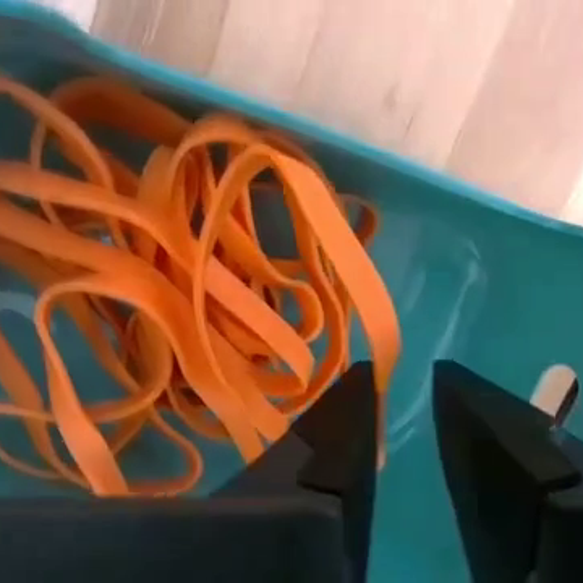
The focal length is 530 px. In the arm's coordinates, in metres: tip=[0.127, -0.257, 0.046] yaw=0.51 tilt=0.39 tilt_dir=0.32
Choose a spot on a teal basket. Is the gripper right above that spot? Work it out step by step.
Teal basket: at (527, 293)
Going straight down, the gripper lands at: (359, 338)
Gap right in the image: about 0.052 m
Gap up in the image: about 0.002 m
Image right, in the arm's axes = (cos(yaw), sin(yaw)) = (cos(0.51), sin(0.51)) = (0.873, 0.488)
Image up, in the arm's axes = (-sin(yaw), cos(yaw)) = (-0.488, 0.873)
Move = gap right * image right + gap up * image up = 0.052 * (0.873, 0.488) + 0.002 * (-0.488, 0.873) = (0.044, 0.027) m
New position = tip + move = (0.127, -0.257) + (0.044, 0.027) = (0.171, -0.230) m
Length of the move = sqrt(0.044^2 + 0.027^2) = 0.052 m
Lined up (within 0.02 m)? 0.052 >= 0.02, so no
